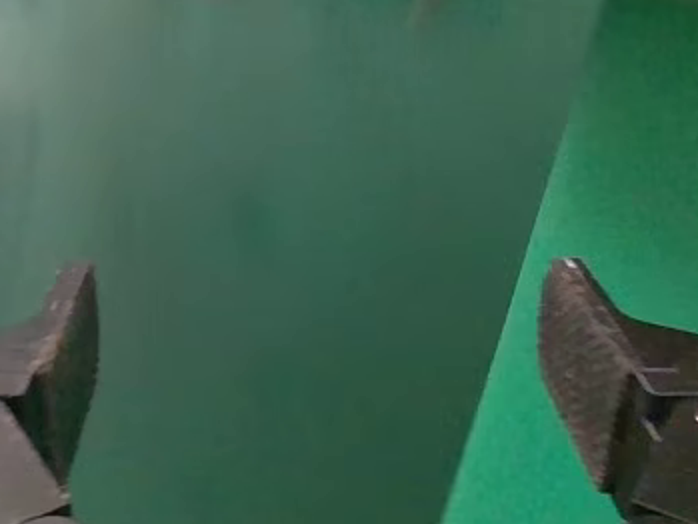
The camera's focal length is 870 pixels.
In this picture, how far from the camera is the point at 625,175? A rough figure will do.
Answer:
Its depth is about 30cm.
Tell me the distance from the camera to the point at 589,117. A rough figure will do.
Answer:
Estimated at 31cm.
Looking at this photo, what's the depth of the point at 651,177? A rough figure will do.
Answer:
The point at 651,177 sits about 30cm away.
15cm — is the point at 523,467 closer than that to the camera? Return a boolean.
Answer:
false
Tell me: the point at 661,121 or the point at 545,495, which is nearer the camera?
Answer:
The point at 661,121 is nearer the lens.
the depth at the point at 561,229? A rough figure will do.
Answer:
The camera is 32cm from the point at 561,229.
